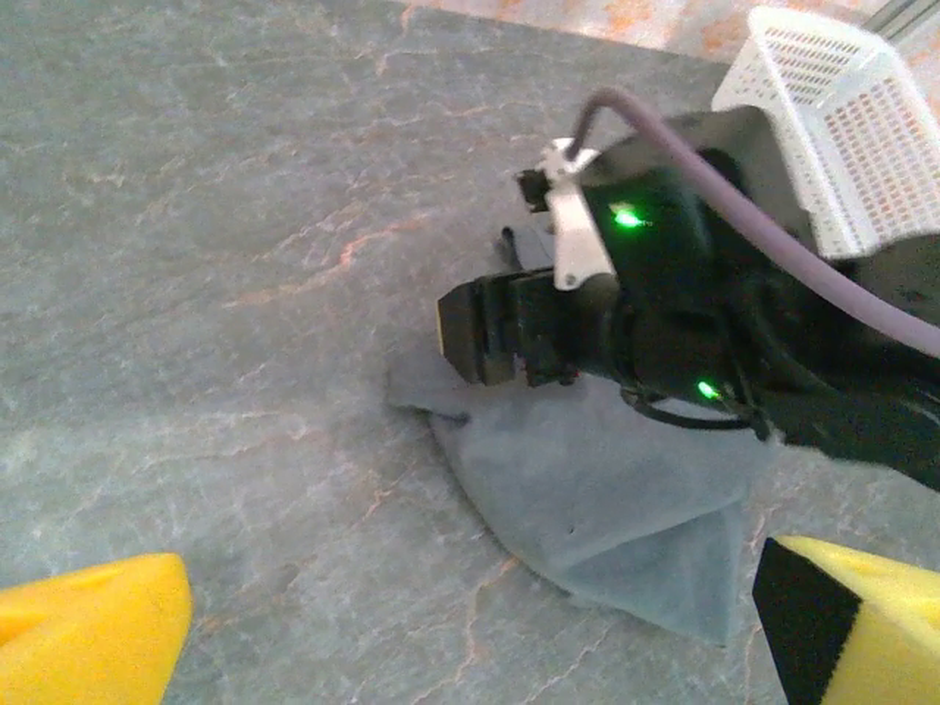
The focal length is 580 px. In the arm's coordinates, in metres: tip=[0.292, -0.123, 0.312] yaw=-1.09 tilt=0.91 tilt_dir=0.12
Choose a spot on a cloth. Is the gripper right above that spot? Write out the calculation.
Cloth: at (614, 503)
Where the gripper would land: (270, 580)
Error right in the image ~ 0.216 m
Error up in the image ~ 0.049 m
Image right, in the arm's axes = (cos(yaw), sin(yaw)) = (cos(-1.09), sin(-1.09)) = (0.462, -0.887)
Image up, in the arm's axes = (-sin(yaw), cos(yaw)) = (0.887, 0.462)
Move = error right * image right + error up * image up = 0.216 * (0.462, -0.887) + 0.049 * (0.887, 0.462) = (0.143, -0.169) m
Target = tip + move = (0.292, -0.123) + (0.143, -0.169) = (0.435, -0.292) m
Length of the move = sqrt(0.143**2 + (-0.169)**2) = 0.221 m
Lined up (within 0.02 m)? 0.221 >= 0.02, so no
